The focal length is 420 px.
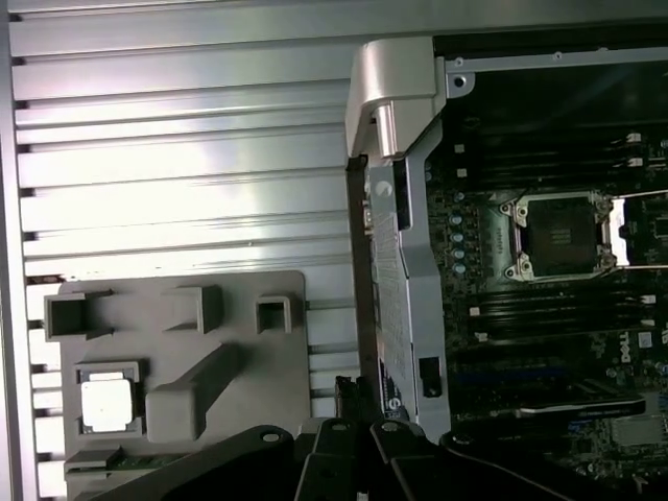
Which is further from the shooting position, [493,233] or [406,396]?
[493,233]

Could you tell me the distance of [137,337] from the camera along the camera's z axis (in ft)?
1.192

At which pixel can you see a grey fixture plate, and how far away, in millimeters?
(230,303), 367 millimeters

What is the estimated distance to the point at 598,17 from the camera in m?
0.374

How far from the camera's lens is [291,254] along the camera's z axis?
37.2cm

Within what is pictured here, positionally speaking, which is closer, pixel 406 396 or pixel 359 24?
pixel 406 396

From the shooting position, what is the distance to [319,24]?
1.225ft

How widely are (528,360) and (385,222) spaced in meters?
0.201

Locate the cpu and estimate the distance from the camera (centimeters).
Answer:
(108, 402), 34.8 centimeters

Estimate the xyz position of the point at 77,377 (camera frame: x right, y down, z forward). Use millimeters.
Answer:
(-218, 102, 351)

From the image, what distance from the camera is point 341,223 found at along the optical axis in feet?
1.221

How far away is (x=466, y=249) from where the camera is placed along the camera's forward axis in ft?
1.155

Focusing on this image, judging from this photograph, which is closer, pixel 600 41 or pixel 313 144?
pixel 600 41

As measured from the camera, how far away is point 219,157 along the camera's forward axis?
37.2cm

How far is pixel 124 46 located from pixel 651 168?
48.3 cm

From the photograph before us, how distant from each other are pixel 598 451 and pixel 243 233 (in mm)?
364

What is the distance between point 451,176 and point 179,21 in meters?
0.284

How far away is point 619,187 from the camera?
1.166 ft

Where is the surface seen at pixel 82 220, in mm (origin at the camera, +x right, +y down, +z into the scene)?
(-225, -34, 371)
